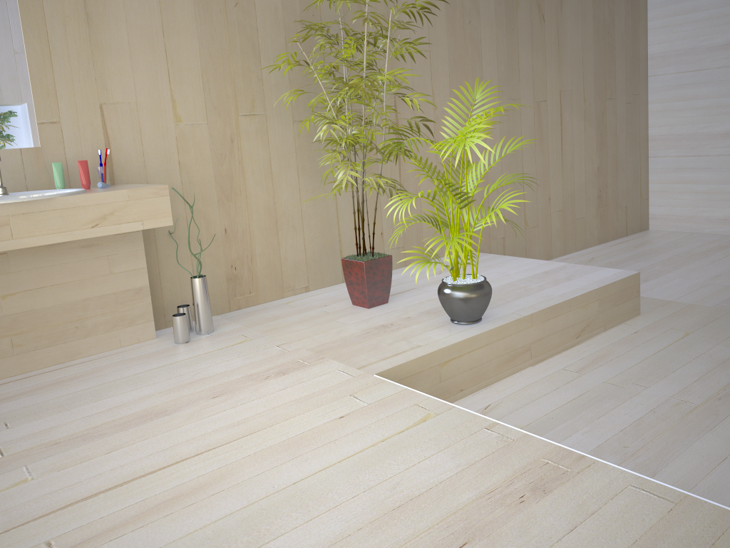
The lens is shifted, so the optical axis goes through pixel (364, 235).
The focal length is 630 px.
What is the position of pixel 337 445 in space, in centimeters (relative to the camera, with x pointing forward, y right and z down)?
(191, -8, 63)

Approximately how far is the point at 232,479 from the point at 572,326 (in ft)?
7.04

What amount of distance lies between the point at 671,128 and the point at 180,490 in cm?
597

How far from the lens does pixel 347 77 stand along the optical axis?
338cm

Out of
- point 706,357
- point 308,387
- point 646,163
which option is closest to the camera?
point 308,387

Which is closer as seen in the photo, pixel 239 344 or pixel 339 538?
pixel 339 538

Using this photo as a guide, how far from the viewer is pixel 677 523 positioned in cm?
143

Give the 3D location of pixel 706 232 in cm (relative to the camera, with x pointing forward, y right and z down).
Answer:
(611, 331, -4)

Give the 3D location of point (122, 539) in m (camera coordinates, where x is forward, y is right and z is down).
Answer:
(1.53, -0.59, 0.73)

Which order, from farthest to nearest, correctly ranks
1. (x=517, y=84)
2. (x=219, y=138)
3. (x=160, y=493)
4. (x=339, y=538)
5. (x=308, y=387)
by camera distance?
(x=517, y=84), (x=219, y=138), (x=308, y=387), (x=160, y=493), (x=339, y=538)

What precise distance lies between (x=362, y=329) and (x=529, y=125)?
2844 mm

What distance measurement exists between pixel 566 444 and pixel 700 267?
10.2 ft

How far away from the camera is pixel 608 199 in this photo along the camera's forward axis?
6001mm

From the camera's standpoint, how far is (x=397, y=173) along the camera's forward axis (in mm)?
4274

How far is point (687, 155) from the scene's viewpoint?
20.1 feet

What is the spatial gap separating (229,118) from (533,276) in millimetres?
2009

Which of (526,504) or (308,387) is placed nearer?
(526,504)

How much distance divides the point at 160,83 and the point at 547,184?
11.1 ft

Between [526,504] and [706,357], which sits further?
[706,357]

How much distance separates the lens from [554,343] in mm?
3227

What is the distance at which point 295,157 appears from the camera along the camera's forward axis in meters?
3.75

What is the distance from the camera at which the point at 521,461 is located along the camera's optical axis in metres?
1.74

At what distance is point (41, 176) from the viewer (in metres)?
2.89
